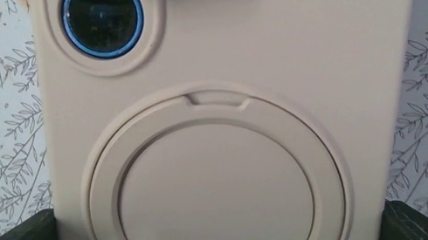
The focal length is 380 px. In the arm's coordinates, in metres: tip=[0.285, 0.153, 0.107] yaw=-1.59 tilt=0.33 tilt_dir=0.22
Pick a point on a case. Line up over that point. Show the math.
Case: at (235, 38)
Where the gripper would land: (221, 226)
Gap right in the image ≈ 0.005 m
Gap up in the image ≈ 0.047 m
Image right, in the arm's axes = (cos(yaw), sin(yaw)) = (cos(-1.59), sin(-1.59)) = (-0.019, -1.000)
Image up, in the arm's axes = (-sin(yaw), cos(yaw)) = (1.000, -0.019)
Move = gap right × image right + gap up × image up = 0.005 × (-0.019, -1.000) + 0.047 × (1.000, -0.019) = (0.047, -0.006) m
New position = tip + move = (0.285, 0.153) + (0.047, -0.006) = (0.332, 0.147) m
Length of the move = √(0.047² + (-0.006)²) = 0.047 m
Lined up before the move (within 0.02 m)? 0.047 ≥ 0.02, so no
